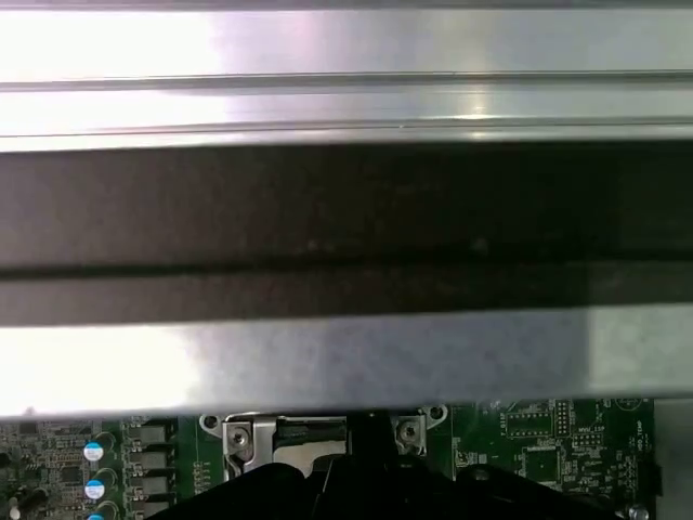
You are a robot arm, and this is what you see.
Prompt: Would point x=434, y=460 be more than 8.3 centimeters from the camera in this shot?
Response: yes

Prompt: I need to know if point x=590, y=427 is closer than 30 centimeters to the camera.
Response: yes

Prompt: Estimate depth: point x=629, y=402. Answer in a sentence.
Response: The camera sees point x=629, y=402 at a depth of 18.5 centimeters.

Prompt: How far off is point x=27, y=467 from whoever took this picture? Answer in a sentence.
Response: In this image, the depth of point x=27, y=467 is roughly 17.5 centimeters.

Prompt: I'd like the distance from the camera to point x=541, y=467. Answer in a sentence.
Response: Along the camera's viewing axis, point x=541, y=467 is 18.3 centimeters out.

